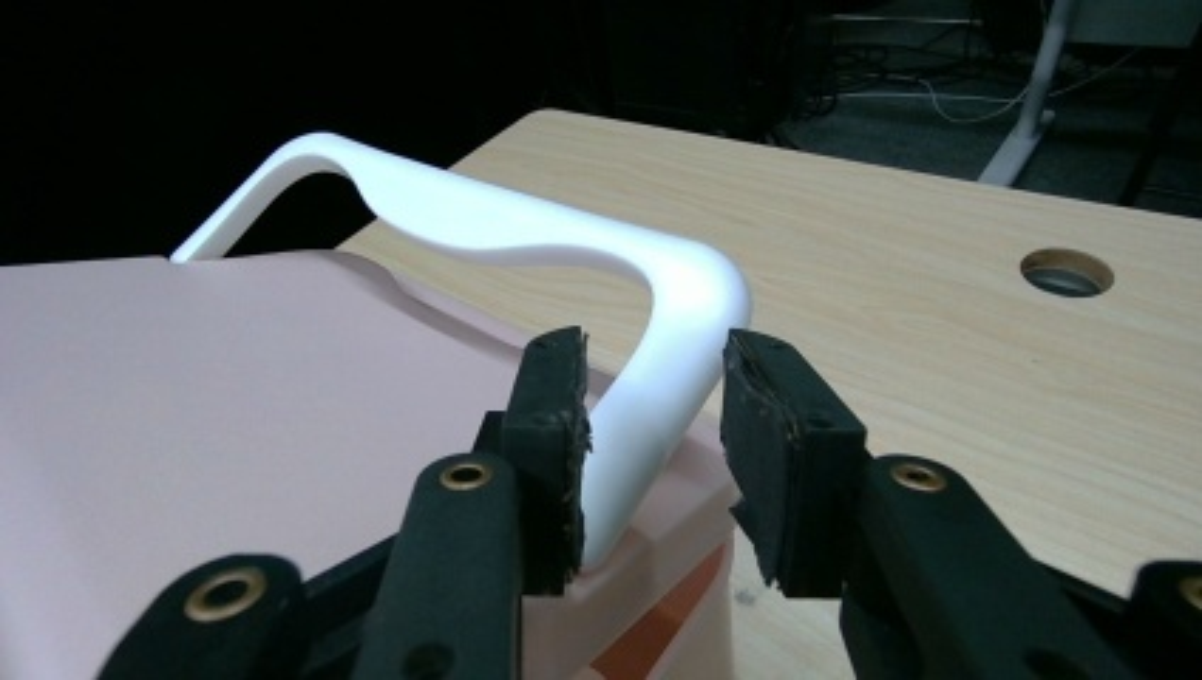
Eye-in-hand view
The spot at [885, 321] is 0 cm above the tabletop.
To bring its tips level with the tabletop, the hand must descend 21 cm.
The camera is 30 cm above the tabletop.
